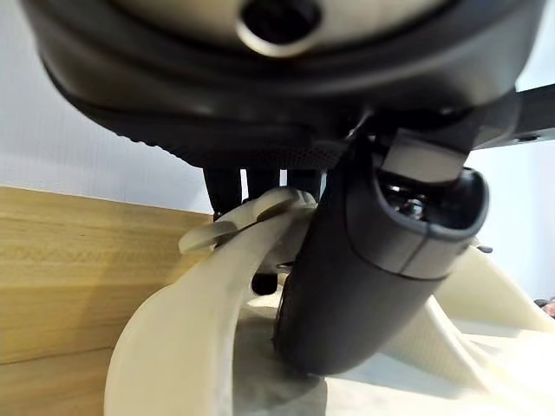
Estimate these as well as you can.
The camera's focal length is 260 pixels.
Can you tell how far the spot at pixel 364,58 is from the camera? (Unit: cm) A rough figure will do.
roughly 5 centimetres
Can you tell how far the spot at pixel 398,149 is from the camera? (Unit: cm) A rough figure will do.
roughly 6 centimetres
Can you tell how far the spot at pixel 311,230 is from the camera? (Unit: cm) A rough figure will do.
roughly 8 centimetres
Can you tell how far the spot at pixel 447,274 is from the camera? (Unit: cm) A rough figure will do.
roughly 7 centimetres
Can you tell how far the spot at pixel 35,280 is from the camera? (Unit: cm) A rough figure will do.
roughly 13 centimetres
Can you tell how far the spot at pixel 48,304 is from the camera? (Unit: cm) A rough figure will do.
roughly 13 centimetres
